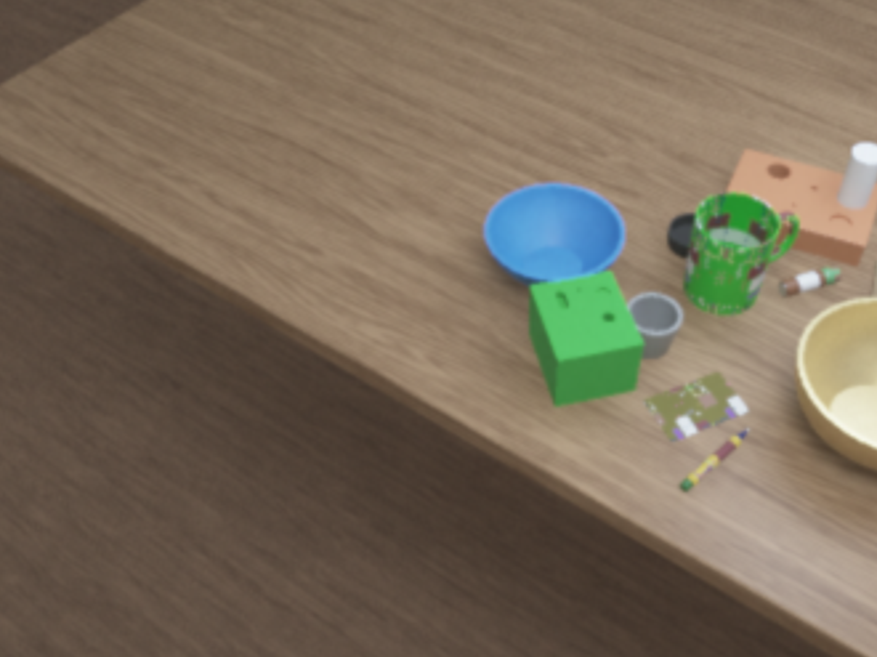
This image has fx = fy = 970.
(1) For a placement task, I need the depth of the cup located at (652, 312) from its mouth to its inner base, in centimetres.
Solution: 4.2
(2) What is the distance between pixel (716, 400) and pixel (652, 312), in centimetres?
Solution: 11.1
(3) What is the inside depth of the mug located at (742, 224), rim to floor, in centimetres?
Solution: 9.1
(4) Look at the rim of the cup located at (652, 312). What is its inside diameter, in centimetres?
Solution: 4.7
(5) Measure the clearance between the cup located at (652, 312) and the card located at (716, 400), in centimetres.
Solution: 3.8
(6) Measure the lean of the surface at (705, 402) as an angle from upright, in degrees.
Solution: 90
